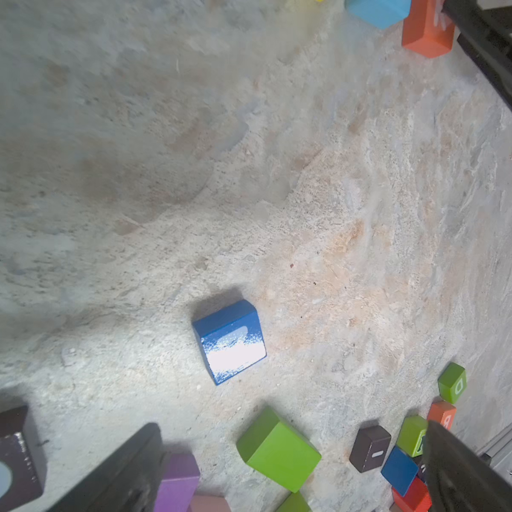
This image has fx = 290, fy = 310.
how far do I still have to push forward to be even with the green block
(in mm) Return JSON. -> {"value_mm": 47}
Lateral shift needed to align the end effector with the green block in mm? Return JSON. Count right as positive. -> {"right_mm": -10}
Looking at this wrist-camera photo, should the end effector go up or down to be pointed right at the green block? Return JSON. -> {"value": "down"}
